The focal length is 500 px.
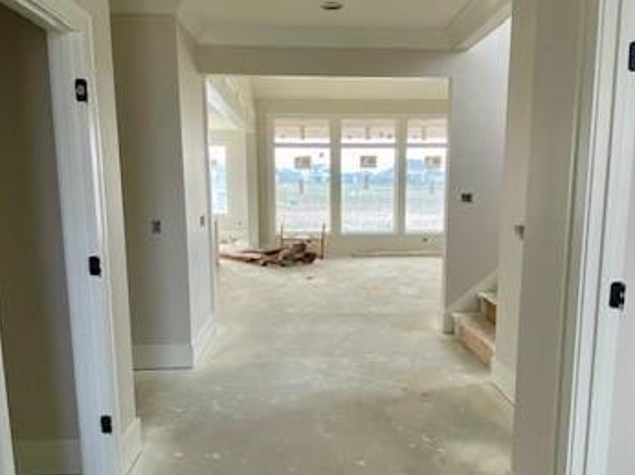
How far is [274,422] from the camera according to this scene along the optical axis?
287cm

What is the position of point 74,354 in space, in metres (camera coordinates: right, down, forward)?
(-1.03, 0.50, 2.16)

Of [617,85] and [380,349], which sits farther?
[380,349]

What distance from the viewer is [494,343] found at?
3455mm

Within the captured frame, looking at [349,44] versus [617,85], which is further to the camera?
[349,44]

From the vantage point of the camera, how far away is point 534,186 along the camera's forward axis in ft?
5.96

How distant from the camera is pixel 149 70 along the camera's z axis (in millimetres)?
3451

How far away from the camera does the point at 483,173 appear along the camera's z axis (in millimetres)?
4255

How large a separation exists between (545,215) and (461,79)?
9.28 feet

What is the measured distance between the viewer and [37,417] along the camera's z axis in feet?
7.77

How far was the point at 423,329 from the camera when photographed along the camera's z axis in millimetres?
4533

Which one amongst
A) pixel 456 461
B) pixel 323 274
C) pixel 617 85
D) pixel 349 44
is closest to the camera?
pixel 617 85

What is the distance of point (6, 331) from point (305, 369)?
1.95 m

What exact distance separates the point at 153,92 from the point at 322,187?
5594 millimetres

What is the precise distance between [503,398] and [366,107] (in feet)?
21.1

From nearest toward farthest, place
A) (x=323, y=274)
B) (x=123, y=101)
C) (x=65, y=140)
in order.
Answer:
(x=65, y=140), (x=123, y=101), (x=323, y=274)

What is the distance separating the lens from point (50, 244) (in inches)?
88.6

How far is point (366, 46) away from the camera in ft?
13.7

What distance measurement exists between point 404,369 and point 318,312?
168 centimetres

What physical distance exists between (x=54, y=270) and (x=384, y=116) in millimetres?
7180

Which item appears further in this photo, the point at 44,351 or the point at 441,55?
the point at 441,55

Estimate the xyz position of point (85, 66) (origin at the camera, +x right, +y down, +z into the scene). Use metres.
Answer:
(-0.92, -0.68, 2.05)

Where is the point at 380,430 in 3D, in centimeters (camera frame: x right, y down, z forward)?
(36, 107, 275)
